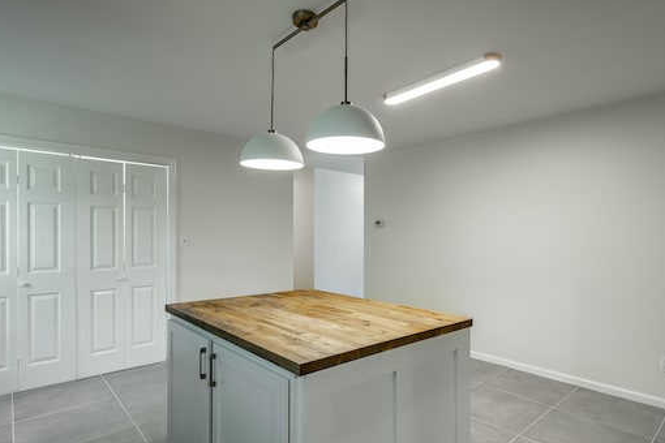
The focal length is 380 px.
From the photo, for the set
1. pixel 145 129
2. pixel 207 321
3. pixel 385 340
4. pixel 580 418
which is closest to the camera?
pixel 385 340

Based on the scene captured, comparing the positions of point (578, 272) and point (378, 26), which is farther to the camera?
point (578, 272)

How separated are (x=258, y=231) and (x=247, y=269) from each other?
0.48 m

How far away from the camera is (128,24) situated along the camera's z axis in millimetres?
2057

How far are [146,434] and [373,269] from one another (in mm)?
3306

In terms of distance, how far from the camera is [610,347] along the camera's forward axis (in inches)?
121

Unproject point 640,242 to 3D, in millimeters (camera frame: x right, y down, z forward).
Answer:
(2460, 174, 2946)

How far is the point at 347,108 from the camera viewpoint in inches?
66.0

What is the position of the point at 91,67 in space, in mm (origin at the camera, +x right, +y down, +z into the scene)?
(-1608, -1030, 2587)

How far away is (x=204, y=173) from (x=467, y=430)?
3.55m

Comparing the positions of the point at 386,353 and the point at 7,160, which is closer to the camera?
the point at 386,353

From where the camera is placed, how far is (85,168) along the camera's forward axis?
3.49m

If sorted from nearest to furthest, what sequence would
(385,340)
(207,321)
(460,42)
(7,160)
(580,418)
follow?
(385,340) → (207,321) → (460,42) → (580,418) → (7,160)

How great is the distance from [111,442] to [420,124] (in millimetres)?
3591

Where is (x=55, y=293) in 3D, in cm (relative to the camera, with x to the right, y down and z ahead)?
(-242, 64, 332)

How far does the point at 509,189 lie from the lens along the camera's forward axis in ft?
12.3

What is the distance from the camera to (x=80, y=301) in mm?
3445

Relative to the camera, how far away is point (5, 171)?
3124 millimetres

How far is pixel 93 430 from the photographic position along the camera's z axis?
2524mm

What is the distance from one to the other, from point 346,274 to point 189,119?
4.22 metres

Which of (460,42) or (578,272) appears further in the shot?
(578,272)

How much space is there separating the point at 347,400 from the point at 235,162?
3.61 m

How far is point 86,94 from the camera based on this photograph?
10.2 ft
